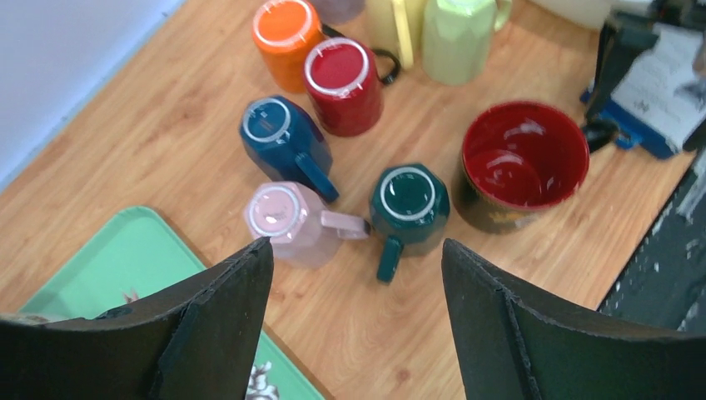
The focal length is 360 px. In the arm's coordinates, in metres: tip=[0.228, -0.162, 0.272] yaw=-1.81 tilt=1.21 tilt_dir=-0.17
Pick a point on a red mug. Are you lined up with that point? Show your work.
Red mug: pixel (341, 81)
Where the gripper would land if lowered straight down: (399, 292)
Error right in the image ~ -0.049 m
Error up in the image ~ 0.213 m
Image right, in the arm's axes = (cos(yaw), sin(yaw)) = (cos(-1.81), sin(-1.81)) = (-0.237, -0.972)
Image up, in the arm's axes = (-sin(yaw), cos(yaw)) = (0.972, -0.237)
Move = error right * image right + error up * image up = -0.049 * (-0.237, -0.972) + 0.213 * (0.972, -0.237) = (0.219, -0.003) m
Target = tip + move = (0.228, -0.162) + (0.219, -0.003) = (0.447, -0.165) m
Length of the move = sqrt(0.219**2 + (-0.003)**2) = 0.219 m
Lined up (within 0.02 m)? 0.219 >= 0.02, so no
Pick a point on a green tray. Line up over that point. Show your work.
Green tray: pixel (136, 258)
Where the gripper would land if lowered straight down: (399, 292)
Error right in the image ~ -0.329 m
Error up in the image ~ 0.041 m
Image right, in the arm's axes = (cos(yaw), sin(yaw)) = (cos(-1.81), sin(-1.81)) = (-0.237, -0.972)
Image up, in the arm's axes = (-sin(yaw), cos(yaw)) = (0.972, -0.237)
Move = error right * image right + error up * image up = -0.329 * (-0.237, -0.972) + 0.041 * (0.972, -0.237) = (0.118, 0.310) m
Target = tip + move = (0.228, -0.162) + (0.118, 0.310) = (0.346, 0.148) m
Length of the move = sqrt(0.118**2 + 0.310**2) = 0.332 m
Lined up before the move (within 0.02 m)? 0.332 >= 0.02, so no
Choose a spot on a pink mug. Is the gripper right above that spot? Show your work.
Pink mug: pixel (287, 216)
Where the gripper would land if lowered straight down: (399, 292)
Error right in the image ~ -0.091 m
Error up in the image ~ 0.059 m
Image right, in the arm's axes = (cos(yaw), sin(yaw)) = (cos(-1.81), sin(-1.81)) = (-0.237, -0.972)
Image up, in the arm's axes = (-sin(yaw), cos(yaw)) = (0.972, -0.237)
Move = error right * image right + error up * image up = -0.091 * (-0.237, -0.972) + 0.059 * (0.972, -0.237) = (0.079, 0.074) m
Target = tip + move = (0.228, -0.162) + (0.079, 0.074) = (0.307, -0.088) m
Length of the move = sqrt(0.079**2 + 0.074**2) = 0.108 m
Lined up (within 0.02 m)? 0.108 >= 0.02, so no
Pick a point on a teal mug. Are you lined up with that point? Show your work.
Teal mug: pixel (410, 204)
Where the gripper would land if lowered straight down: (399, 292)
Error right in the image ~ 0.019 m
Error up in the image ~ 0.064 m
Image right, in the arm's axes = (cos(yaw), sin(yaw)) = (cos(-1.81), sin(-1.81)) = (-0.237, -0.972)
Image up, in the arm's axes = (-sin(yaw), cos(yaw)) = (0.972, -0.237)
Move = error right * image right + error up * image up = 0.019 * (-0.237, -0.972) + 0.064 * (0.972, -0.237) = (0.058, -0.034) m
Target = tip + move = (0.228, -0.162) + (0.058, -0.034) = (0.286, -0.196) m
Length of the move = sqrt(0.058**2 + (-0.034)**2) = 0.067 m
Lined up (within 0.02 m)? 0.067 >= 0.02, so no
